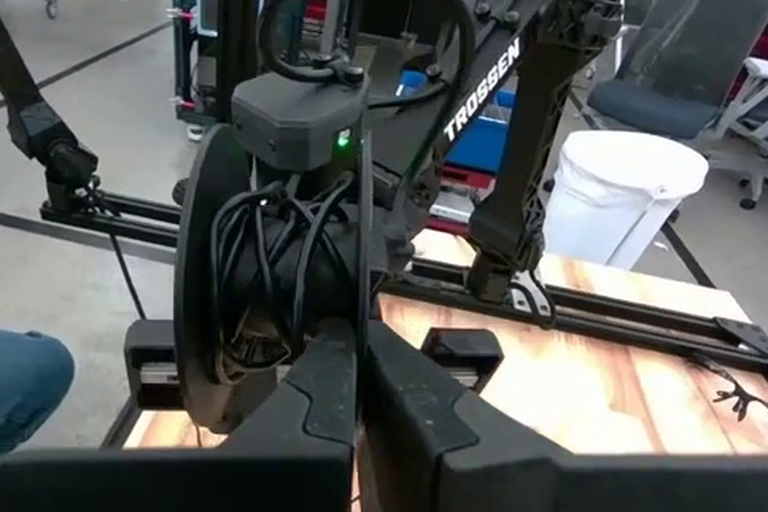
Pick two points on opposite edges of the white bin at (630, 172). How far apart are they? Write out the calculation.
Real span ≈ 38.0 cm
Opposite edges: (555, 182), (672, 211)
Span in the image = √((672 - 555)² + (211 - 182)²) = 121 px
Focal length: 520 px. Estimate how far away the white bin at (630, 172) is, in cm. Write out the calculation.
Depth = focal length · real span / span in the image = 520 · 38.0 / 121 = 163.3 cm
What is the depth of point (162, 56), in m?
3.738
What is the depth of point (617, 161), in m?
1.652
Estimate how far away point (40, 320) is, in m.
1.612
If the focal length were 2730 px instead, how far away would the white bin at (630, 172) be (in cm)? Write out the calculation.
Depth = focal length · real span / span in the image = 2730 · 38.0 / 121 = 857.4 cm
